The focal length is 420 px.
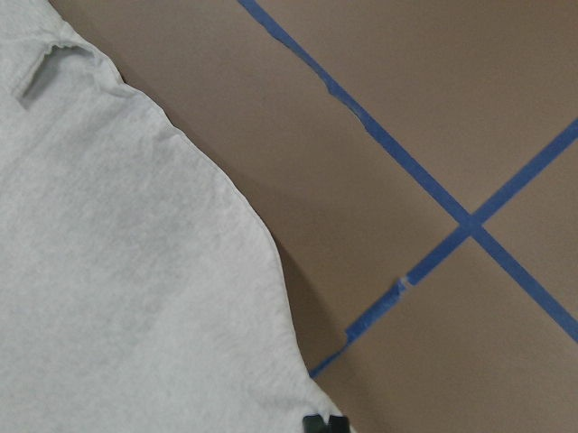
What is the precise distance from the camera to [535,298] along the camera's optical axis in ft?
0.932

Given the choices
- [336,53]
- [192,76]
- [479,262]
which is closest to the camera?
[479,262]

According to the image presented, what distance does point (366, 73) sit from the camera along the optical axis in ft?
1.030

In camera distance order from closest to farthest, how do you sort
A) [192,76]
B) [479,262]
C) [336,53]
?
[479,262] → [336,53] → [192,76]

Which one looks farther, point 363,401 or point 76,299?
point 76,299

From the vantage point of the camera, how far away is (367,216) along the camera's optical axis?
0.308m

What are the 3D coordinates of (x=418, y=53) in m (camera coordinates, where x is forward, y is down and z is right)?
(0.307, -0.119, 0.095)

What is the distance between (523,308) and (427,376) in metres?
0.081

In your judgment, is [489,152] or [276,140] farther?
[276,140]

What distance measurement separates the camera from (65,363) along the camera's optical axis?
1.121ft

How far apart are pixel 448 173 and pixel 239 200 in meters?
0.154

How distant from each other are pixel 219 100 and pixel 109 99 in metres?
0.097

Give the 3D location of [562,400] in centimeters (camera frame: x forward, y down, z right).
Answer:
(27.8, 12.4, 18.2)

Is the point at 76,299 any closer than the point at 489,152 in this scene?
No

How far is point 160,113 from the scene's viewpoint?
342 mm

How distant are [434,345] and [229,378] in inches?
5.67

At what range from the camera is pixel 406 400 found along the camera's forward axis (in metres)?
0.296

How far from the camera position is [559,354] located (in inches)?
11.00

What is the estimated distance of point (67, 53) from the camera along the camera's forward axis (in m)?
0.364

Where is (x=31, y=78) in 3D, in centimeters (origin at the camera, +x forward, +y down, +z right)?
(36.8, -12.2, -22.9)

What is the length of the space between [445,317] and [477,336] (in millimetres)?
24

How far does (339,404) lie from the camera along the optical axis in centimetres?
30.5

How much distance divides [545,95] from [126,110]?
0.319 metres
